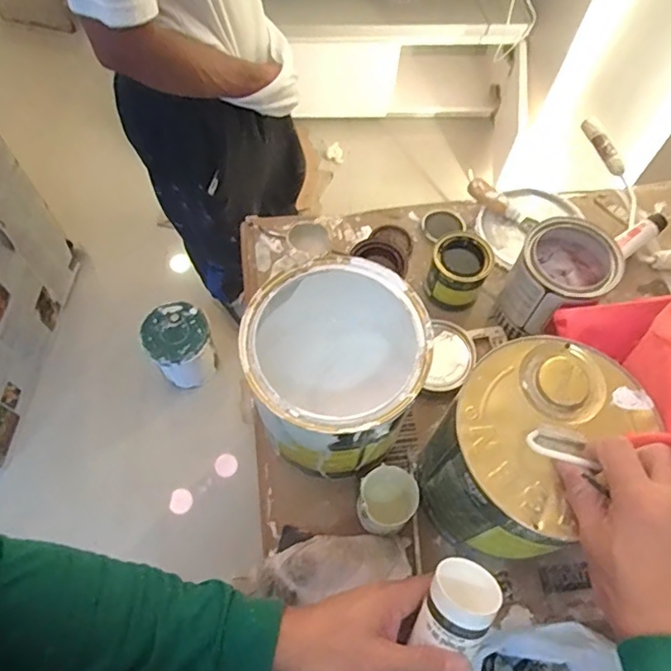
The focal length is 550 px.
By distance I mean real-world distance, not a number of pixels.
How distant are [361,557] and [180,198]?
77.2 cm

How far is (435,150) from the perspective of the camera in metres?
2.062

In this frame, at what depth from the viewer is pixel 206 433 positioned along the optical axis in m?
1.591

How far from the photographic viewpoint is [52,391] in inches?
61.03

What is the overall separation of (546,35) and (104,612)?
2.048m

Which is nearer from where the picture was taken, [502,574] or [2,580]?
[2,580]

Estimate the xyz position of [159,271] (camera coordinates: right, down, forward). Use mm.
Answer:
(-569, -208, 1764)

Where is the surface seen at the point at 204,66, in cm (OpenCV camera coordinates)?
(-17.9, -36.8, 74.1)

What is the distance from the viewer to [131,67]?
0.701 m

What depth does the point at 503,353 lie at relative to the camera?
1.567ft

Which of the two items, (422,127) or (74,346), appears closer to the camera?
(74,346)

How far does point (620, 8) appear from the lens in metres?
1.290

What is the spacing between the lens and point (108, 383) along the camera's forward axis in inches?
63.18

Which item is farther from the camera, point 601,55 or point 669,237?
point 601,55

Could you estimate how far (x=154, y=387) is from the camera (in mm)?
1630

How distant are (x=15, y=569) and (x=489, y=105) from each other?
6.579 feet

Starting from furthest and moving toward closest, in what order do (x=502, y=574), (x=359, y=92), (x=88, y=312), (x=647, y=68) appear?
1. (x=359, y=92)
2. (x=88, y=312)
3. (x=647, y=68)
4. (x=502, y=574)

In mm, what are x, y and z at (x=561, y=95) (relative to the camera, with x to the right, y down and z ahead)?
(610, -648, 1475)

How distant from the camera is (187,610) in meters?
0.397

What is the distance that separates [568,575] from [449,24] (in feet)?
5.507

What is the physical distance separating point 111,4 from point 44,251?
43.58 inches

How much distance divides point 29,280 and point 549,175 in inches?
57.19

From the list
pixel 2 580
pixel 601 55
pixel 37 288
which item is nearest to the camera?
pixel 2 580
